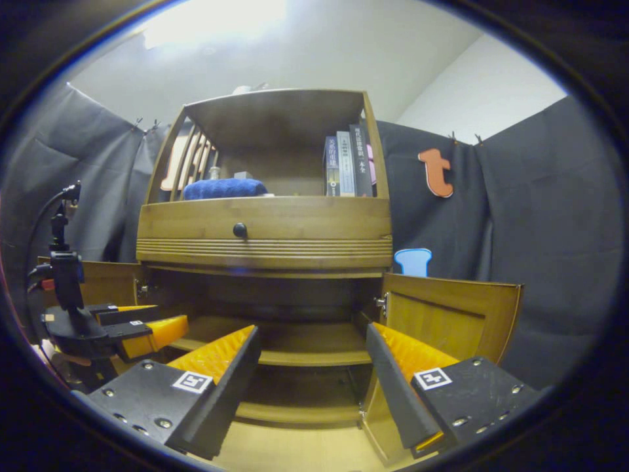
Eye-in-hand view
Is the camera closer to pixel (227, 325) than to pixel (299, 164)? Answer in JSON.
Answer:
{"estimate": true}
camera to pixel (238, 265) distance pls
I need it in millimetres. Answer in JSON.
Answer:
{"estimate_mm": 358}
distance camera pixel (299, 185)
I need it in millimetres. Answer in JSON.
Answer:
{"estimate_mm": 793}
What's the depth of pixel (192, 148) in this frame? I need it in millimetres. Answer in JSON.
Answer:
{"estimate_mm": 660}
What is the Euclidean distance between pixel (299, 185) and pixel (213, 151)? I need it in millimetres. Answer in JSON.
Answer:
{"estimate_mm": 450}
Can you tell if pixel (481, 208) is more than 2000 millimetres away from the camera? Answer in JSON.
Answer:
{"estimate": false}
